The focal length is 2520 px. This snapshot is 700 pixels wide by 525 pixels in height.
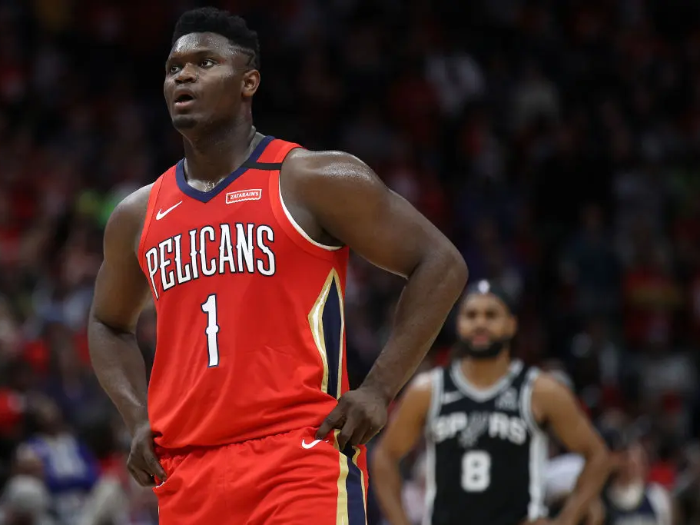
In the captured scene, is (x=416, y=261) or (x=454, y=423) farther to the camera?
(x=454, y=423)

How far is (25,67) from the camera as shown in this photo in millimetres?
30188

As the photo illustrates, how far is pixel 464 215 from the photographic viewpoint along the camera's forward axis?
31.0 metres

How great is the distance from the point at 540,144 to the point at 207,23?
80.7ft

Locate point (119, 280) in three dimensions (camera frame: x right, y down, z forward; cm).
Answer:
(-86, 7, 936)

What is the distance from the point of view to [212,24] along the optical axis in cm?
880

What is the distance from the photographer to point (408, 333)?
844cm

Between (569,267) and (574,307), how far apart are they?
690mm

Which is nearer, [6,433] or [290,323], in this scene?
[290,323]

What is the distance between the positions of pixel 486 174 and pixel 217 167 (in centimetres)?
2351

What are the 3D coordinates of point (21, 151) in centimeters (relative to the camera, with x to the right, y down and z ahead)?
(-361, -122, 2773)

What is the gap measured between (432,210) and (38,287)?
25.3 feet

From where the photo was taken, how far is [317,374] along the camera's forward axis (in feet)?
27.4

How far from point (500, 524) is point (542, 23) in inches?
908

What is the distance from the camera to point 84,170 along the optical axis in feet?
91.9

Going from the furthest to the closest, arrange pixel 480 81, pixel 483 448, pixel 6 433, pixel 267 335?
pixel 480 81, pixel 6 433, pixel 483 448, pixel 267 335

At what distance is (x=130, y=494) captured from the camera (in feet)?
63.5

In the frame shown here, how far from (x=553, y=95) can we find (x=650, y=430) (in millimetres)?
8928

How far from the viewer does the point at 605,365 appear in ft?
91.1

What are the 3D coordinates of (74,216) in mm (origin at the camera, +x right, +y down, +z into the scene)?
(-2861, -478, 26168)

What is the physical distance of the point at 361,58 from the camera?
34.0m

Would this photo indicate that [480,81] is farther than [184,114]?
Yes

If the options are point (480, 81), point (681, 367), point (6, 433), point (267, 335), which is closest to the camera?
point (267, 335)
